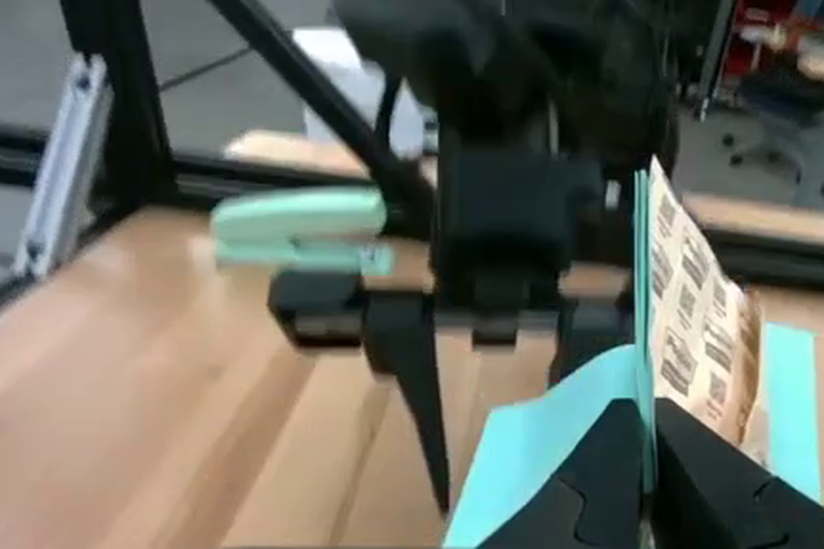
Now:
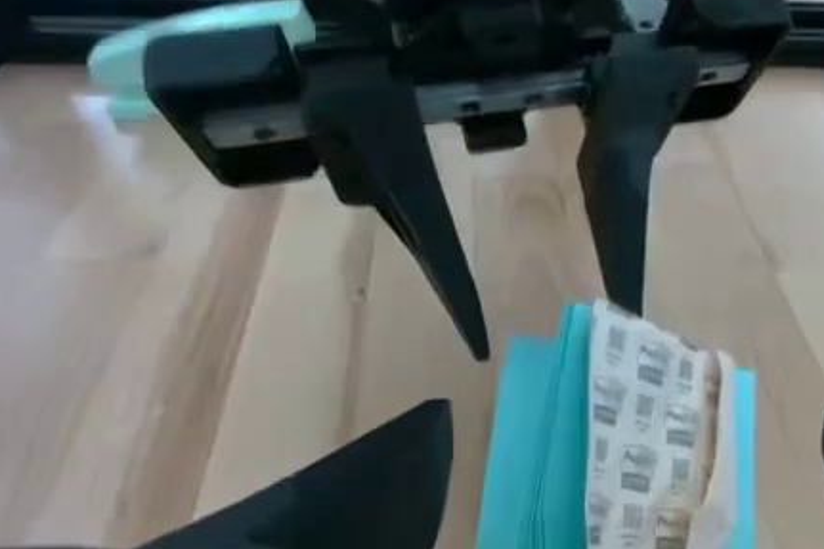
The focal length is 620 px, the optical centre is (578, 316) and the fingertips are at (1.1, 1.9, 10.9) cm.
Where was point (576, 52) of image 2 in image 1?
[556, 302]
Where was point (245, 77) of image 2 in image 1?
[329, 300]
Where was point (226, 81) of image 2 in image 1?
[317, 302]
